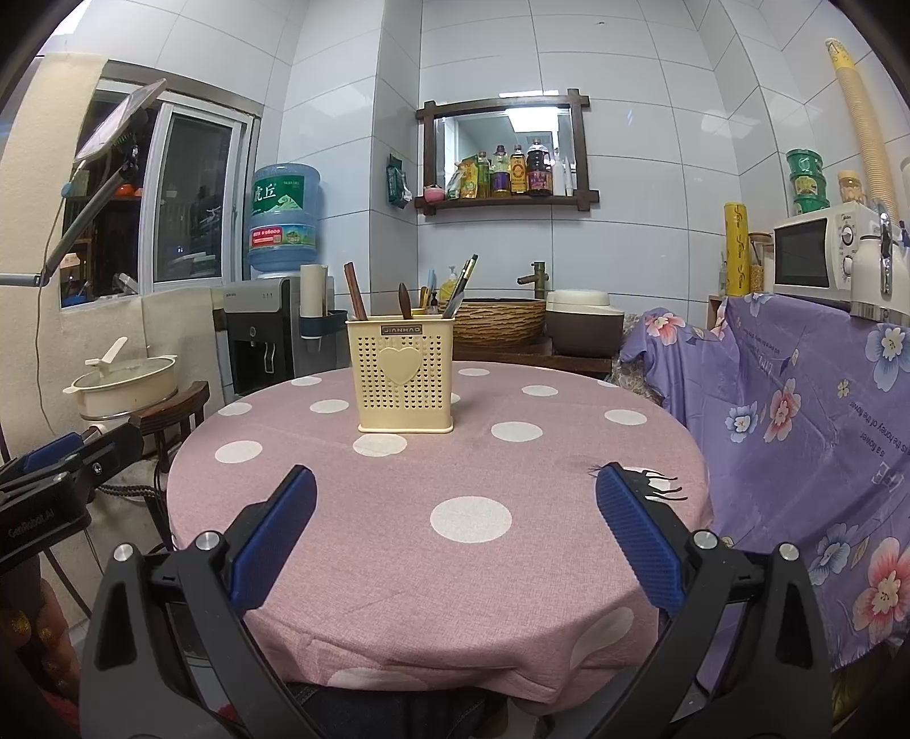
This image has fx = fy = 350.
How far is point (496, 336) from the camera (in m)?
1.07
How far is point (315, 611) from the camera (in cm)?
17.6
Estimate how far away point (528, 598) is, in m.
0.19
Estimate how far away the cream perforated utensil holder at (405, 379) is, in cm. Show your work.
True size ≈ 13.1 cm
Edges: (354, 374), (451, 374)
Apparent size = 451 − 354 = 97 px
Depth = focal length × true size / apparent size = 350 × 13.1 / 97 = 47.3 cm
